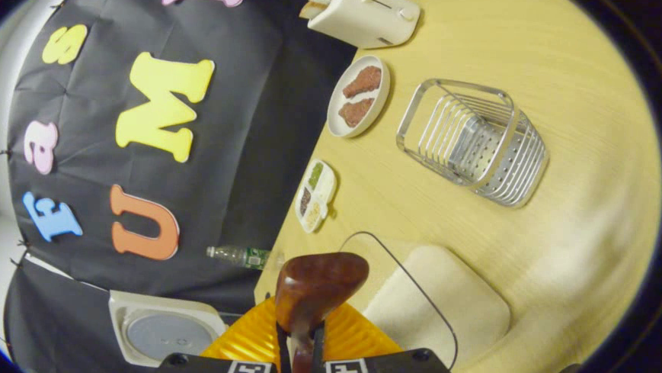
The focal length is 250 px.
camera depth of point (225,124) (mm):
654
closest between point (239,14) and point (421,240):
point (421,240)
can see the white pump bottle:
0
